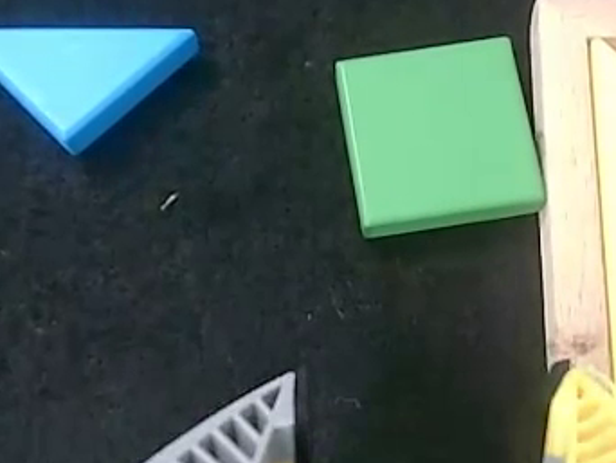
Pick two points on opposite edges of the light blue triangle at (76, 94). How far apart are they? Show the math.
Actual size ≈ 2.5 cm
Endpoints: (76, 27), (76, 154)
Size in the image = 154 - 27 = 127 px
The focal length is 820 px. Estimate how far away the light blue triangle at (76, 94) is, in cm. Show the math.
Distance from the camera = focal length · actual size / size in the image = 820 · 2.5 / 127 = 16.1 cm
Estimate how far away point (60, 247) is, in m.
0.159
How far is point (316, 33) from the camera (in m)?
0.170
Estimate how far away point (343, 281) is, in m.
0.157
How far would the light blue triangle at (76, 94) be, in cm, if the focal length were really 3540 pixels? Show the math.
Distance from the camera = focal length · actual size / size in the image = 3540 · 2.5 / 127 = 69.7 cm
